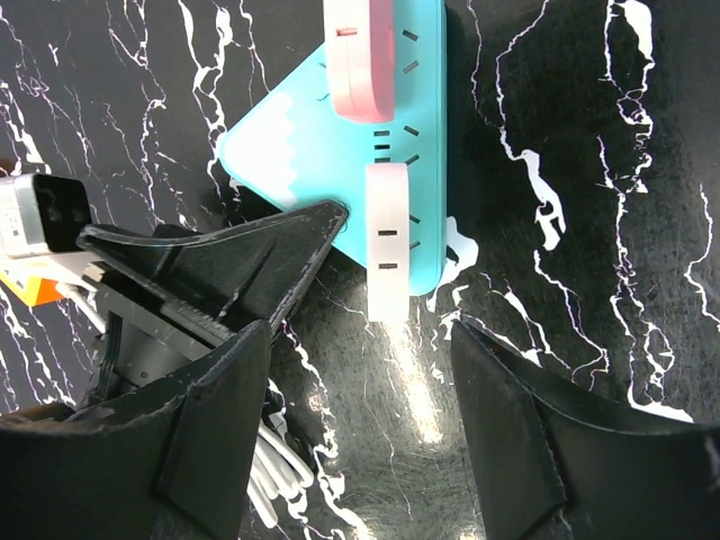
What's the camera-distance offset of the spot at 548,358 beyond the spot at 557,430? A rough figure will do. Reply in plain English. -> Subtracting the depth of the spot at 557,430 from that of the spot at 548,358 gives 0.17m.
Distance of the spot at 548,358 relative to the spot at 237,73? A rough figure will do. Reply in plain English. -> The actual distance between the spot at 237,73 and the spot at 548,358 is close to 0.25m.
How far from the camera would you say the spot at 312,468 is? A rough figure will do. Reply in plain English. -> The depth of the spot at 312,468 is 0.33m.
I want the one farther from the camera, the spot at 503,374 or the spot at 65,269. Reply in plain English. -> Of the spot at 503,374 and the spot at 65,269, the one with the larger depth is the spot at 65,269.
